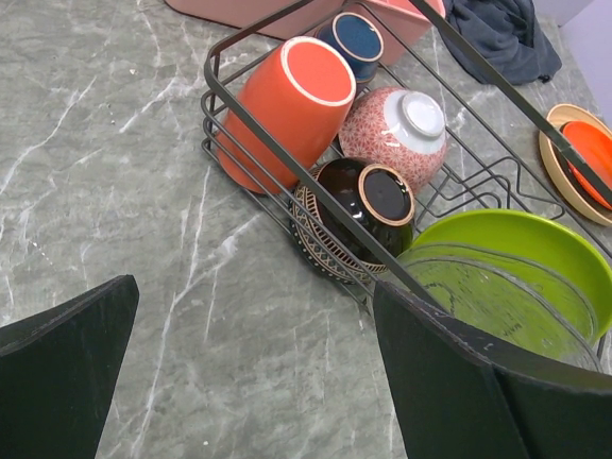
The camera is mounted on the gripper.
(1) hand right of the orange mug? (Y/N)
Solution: N
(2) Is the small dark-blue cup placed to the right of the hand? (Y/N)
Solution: Y
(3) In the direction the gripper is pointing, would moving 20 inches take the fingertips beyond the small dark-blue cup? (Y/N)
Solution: Y
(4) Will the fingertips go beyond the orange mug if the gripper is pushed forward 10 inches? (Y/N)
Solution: Y
